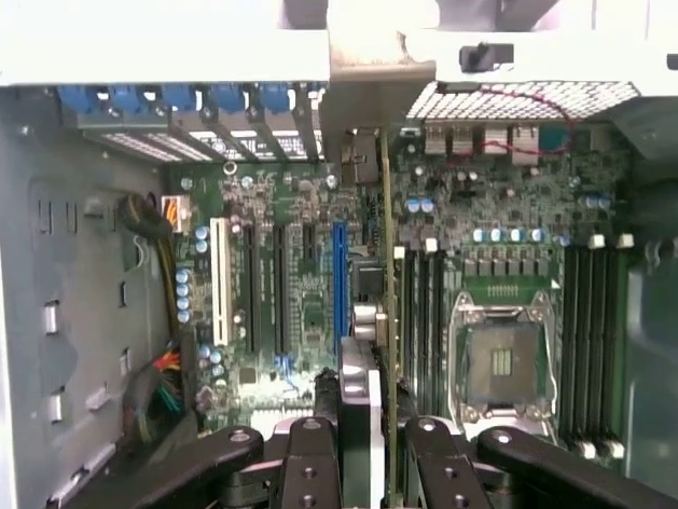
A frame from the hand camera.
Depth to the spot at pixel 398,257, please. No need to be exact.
Somewhere near 29 cm.

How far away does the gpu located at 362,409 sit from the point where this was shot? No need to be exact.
Close to 12 cm.

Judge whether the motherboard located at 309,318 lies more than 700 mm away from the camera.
No

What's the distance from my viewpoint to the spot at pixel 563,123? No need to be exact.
I'd say 27 cm.

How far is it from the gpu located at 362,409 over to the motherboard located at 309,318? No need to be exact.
Around 19 cm, point to point.

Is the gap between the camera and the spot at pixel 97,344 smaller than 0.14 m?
No

